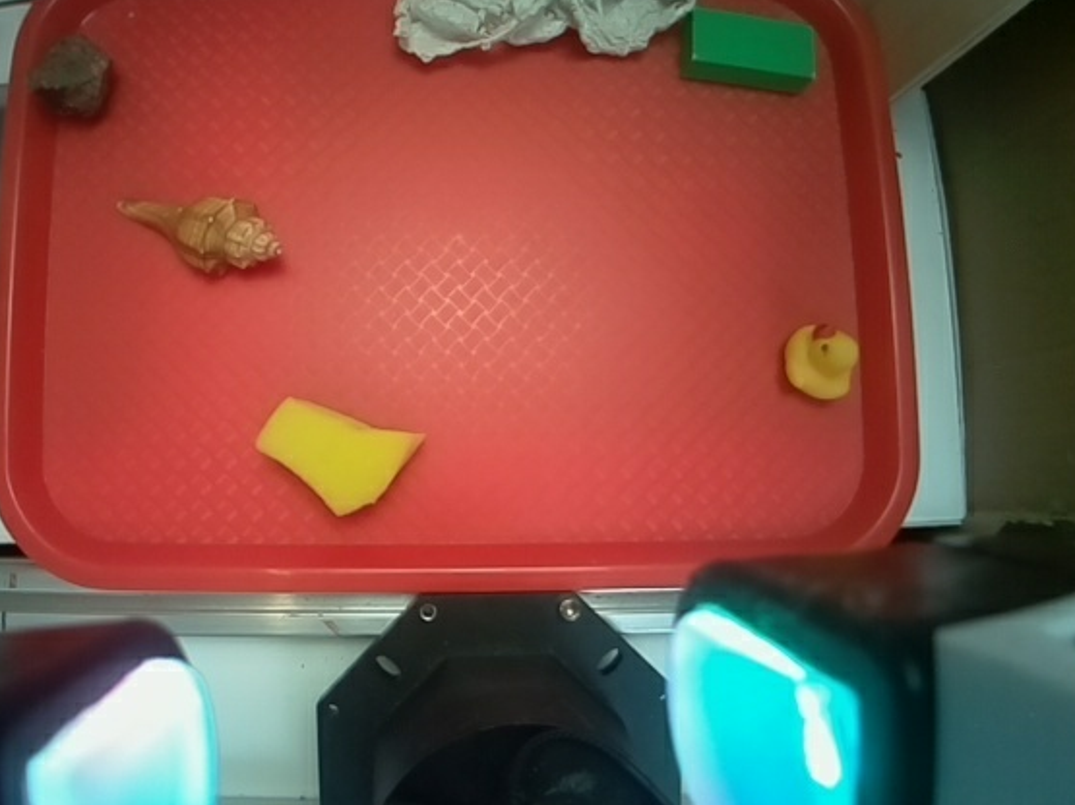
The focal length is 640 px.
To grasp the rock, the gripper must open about 33 millimetres.
